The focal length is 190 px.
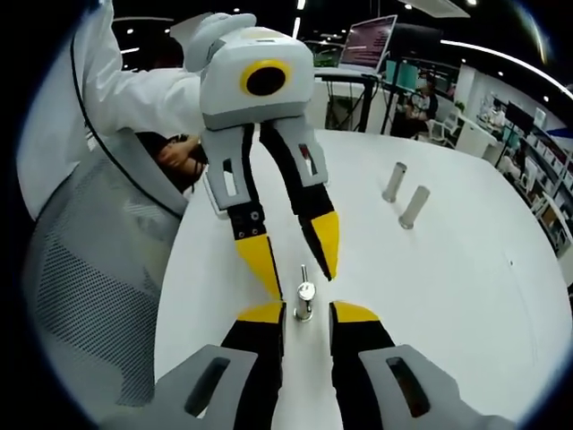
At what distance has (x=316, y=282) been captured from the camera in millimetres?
191

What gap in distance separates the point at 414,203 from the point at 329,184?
139 millimetres

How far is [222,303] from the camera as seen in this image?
16.9 cm

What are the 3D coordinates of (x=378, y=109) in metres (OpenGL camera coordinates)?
(0.795, 1.092, -1.540)

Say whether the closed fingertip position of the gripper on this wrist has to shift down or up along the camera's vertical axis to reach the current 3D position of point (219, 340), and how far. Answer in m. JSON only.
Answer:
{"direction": "down", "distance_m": 0.052}

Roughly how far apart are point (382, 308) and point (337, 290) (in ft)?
0.176

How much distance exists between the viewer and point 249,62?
71mm

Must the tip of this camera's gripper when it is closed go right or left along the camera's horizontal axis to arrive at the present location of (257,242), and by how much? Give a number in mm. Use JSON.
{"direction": "left", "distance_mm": 29}

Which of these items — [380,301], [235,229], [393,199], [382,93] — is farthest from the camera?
[382,93]

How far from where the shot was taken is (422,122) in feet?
5.250

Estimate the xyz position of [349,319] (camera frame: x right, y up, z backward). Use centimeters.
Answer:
(2.7, -5.2, -8.8)

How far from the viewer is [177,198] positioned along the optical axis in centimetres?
25.8

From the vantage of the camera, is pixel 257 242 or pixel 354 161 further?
pixel 354 161

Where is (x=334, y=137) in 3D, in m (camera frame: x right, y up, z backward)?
(0.093, 0.210, -0.448)

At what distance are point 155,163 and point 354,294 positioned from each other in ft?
1.041

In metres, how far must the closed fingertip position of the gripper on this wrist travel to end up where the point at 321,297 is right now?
0.059

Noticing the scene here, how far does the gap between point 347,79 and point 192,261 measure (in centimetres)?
60.8

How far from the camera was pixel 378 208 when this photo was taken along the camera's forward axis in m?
0.272

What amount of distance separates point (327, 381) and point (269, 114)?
22.0cm

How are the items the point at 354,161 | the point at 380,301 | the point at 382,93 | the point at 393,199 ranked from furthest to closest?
1. the point at 382,93
2. the point at 354,161
3. the point at 393,199
4. the point at 380,301

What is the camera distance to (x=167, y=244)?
0.750 feet

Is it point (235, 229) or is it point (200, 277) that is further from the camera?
point (200, 277)

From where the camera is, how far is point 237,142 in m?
0.121

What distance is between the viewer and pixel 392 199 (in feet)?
0.922

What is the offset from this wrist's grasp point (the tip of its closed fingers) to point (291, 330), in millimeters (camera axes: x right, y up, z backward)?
(-10, -40, -30)

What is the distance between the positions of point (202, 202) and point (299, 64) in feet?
0.817
